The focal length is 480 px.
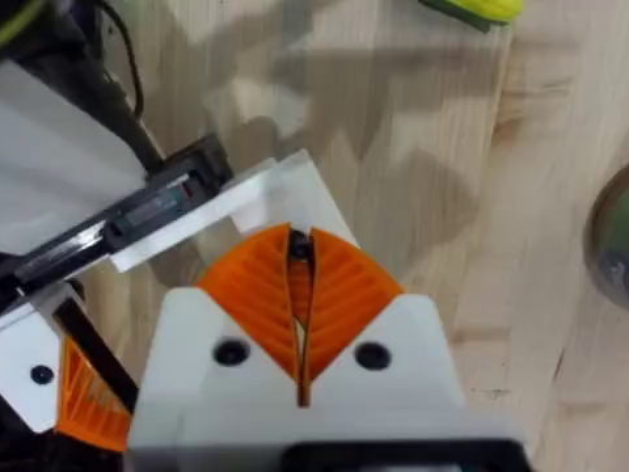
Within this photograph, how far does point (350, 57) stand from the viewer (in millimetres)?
338

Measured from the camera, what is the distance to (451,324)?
0.403 m

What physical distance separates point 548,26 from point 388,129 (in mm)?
122

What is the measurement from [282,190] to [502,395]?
1.081 ft

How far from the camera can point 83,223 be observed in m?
0.171

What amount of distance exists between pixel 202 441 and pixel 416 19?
30.8cm

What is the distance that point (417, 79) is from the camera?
34.1 cm

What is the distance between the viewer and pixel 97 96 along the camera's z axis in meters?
0.173

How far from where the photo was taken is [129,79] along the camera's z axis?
0.343 metres

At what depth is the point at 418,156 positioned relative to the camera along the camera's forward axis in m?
0.359

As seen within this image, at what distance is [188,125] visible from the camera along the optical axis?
357 millimetres

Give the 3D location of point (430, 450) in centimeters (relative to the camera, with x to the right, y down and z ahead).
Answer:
(2.3, 4.4, 10.0)

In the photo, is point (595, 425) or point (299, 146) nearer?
point (299, 146)

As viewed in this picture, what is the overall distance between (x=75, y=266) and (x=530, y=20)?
31.8 cm

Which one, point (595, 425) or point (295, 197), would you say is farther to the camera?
point (595, 425)

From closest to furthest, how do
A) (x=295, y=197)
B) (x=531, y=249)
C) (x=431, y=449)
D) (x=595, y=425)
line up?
(x=431, y=449) → (x=295, y=197) → (x=531, y=249) → (x=595, y=425)

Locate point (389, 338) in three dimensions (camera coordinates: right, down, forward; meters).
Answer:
(0.022, 0.031, 0.146)

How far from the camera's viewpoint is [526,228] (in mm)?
373

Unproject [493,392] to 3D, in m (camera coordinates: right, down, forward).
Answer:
(0.153, 0.135, 0.423)

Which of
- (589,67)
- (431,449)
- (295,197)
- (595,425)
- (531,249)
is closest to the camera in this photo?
(431,449)

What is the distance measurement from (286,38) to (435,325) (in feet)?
0.838

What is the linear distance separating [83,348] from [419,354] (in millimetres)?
155

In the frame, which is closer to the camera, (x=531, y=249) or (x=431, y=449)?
(x=431, y=449)
